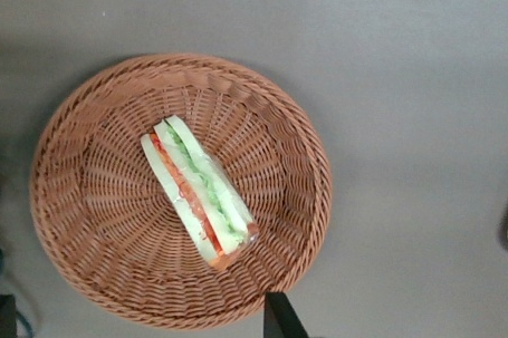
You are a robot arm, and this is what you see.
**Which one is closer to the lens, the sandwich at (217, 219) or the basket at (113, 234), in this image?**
sandwich

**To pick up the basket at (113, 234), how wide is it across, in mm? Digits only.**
292

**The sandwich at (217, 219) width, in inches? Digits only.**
2.1

